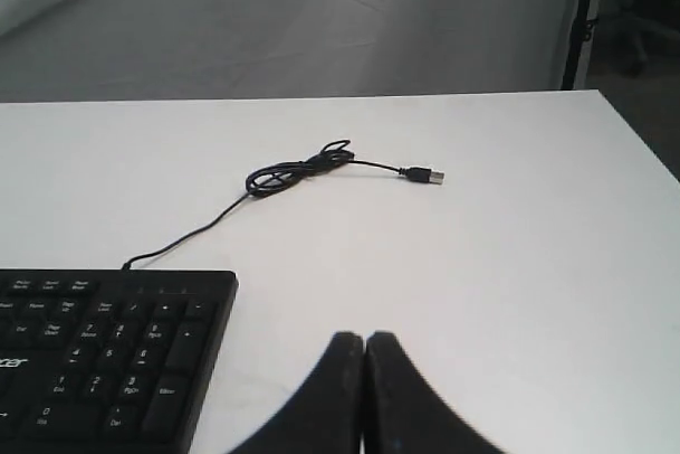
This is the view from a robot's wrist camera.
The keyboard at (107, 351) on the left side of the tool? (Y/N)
Y
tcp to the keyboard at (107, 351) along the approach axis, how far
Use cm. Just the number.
17.6
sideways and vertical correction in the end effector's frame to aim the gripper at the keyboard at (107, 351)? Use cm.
14.1 left, 9.3 down
